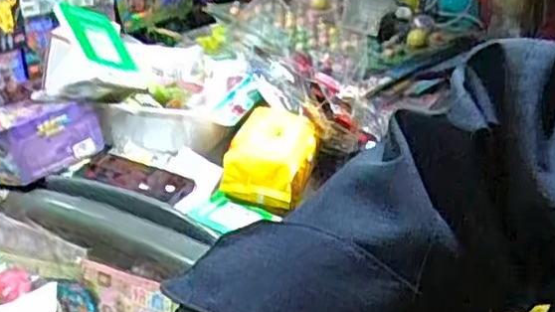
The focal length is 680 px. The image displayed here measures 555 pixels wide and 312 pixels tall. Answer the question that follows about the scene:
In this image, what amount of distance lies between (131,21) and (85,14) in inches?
13.37

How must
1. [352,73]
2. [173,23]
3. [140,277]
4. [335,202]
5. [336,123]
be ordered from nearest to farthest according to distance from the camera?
[335,202] < [140,277] < [336,123] < [352,73] < [173,23]

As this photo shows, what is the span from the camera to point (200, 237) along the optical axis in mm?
889

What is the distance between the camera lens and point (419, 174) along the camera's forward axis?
10.84 inches

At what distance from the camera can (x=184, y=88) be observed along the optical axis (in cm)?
111.9

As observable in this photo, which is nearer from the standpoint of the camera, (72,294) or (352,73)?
(72,294)

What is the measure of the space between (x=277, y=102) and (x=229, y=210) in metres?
0.239

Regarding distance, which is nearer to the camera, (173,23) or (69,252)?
(69,252)

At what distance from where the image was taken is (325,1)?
184.9 centimetres

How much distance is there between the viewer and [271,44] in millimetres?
1229

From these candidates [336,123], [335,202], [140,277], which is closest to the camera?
[335,202]

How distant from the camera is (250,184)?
955mm

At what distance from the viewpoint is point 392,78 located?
1385mm

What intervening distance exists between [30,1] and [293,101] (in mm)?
499

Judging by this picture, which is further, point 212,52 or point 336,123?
point 212,52

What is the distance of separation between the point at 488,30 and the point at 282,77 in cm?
92.7

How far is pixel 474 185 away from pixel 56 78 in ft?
3.265

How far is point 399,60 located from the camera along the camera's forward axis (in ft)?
4.701

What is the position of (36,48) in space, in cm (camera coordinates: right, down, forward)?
(-42.0, -18.9, 122.5)

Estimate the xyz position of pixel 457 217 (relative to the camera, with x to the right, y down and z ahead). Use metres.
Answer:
(0.070, 0.024, 0.262)

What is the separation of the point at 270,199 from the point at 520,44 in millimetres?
670

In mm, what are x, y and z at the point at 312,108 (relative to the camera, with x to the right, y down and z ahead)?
(55, -73, 1044)

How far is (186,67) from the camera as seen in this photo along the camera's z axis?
45.54 inches
